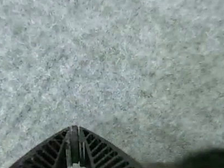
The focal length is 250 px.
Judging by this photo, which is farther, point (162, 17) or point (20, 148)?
point (162, 17)

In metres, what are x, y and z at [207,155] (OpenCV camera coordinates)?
(0.062, 0.047, 0.170)

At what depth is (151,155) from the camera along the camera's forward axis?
16.2 centimetres

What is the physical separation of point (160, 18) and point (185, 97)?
5.4 centimetres

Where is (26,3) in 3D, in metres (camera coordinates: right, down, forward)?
(-0.051, -0.048, 0.148)

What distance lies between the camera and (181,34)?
17.1 centimetres

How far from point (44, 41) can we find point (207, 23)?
108 millimetres

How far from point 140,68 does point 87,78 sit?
0.035m

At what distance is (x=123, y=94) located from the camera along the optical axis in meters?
0.159

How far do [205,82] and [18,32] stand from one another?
12.3 centimetres

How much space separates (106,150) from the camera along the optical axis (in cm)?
10.9

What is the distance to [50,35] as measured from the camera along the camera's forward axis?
15.0cm

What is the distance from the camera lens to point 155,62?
166 millimetres

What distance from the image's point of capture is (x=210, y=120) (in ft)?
0.566

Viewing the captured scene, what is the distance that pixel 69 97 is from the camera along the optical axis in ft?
0.495

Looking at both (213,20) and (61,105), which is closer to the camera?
(61,105)

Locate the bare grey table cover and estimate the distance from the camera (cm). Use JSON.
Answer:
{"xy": [83, 35], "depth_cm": 15.5}
